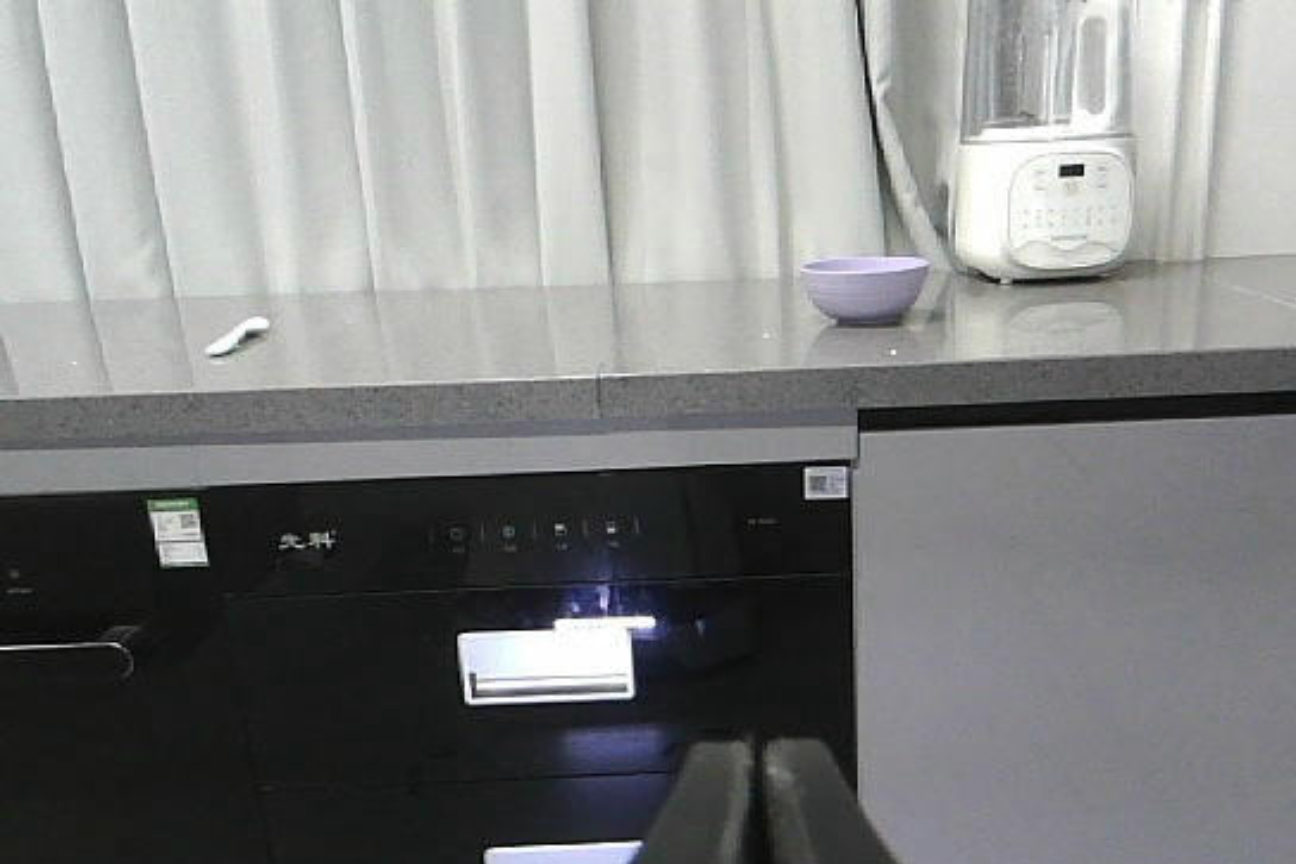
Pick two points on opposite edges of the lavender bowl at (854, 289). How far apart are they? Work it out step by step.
Actual span ≈ 11.5 cm
Edge pixels: (806, 289), (920, 289)
Span in the image = 920 − 806 = 114 px
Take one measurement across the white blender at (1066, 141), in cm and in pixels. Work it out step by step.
Actual span ≈ 20.1 cm
Edge pixels: (961, 141), (1132, 141)
Span in the image = 1132 − 961 = 171 px
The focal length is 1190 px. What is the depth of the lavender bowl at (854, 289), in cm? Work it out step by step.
Depth = focal length × actual span ÷ span in the image = 1190 × 11.5 ÷ 114 = 120.0 cm
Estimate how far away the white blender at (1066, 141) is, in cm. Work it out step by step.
Depth = focal length × actual span ÷ span in the image = 1190 × 20.1 ÷ 171 = 139.9 cm
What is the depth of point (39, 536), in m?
1.10
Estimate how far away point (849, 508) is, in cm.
109.8
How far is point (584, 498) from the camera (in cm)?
109.2
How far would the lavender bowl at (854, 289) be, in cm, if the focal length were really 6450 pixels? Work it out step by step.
Depth = focal length × actual span ÷ span in the image = 6450 × 11.5 ÷ 114 = 650.7 cm
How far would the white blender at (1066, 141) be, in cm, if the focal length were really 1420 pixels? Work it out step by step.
Depth = focal length × actual span ÷ span in the image = 1420 × 20.1 ÷ 171 = 166.9 cm
